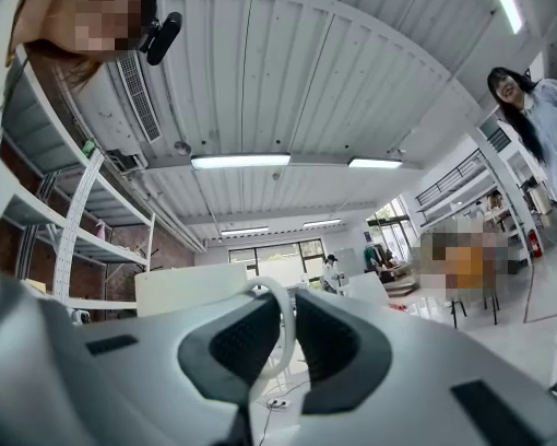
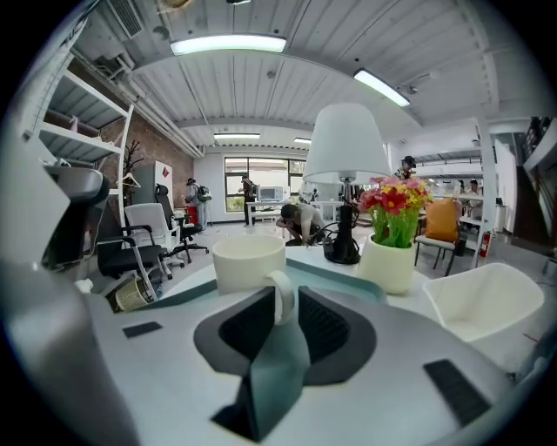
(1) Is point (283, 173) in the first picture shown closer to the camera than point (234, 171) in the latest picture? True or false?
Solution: True.
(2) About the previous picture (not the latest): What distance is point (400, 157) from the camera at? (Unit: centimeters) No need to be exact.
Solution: 283cm.
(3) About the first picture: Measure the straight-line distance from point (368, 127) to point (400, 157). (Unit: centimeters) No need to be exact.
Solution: 145cm.
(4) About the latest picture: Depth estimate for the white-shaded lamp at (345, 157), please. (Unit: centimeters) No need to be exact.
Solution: 21cm.
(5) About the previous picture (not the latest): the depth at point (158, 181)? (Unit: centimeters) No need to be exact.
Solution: 244cm.
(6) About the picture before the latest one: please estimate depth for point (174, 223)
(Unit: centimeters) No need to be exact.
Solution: 320cm.
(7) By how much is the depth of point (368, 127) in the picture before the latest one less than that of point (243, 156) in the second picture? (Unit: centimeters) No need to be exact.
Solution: 250cm.
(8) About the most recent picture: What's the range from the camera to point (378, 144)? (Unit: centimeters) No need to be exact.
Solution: 20cm.
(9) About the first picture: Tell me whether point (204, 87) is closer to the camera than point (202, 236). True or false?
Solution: True.
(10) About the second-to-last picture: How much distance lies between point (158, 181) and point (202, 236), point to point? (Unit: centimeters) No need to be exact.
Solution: 285cm.
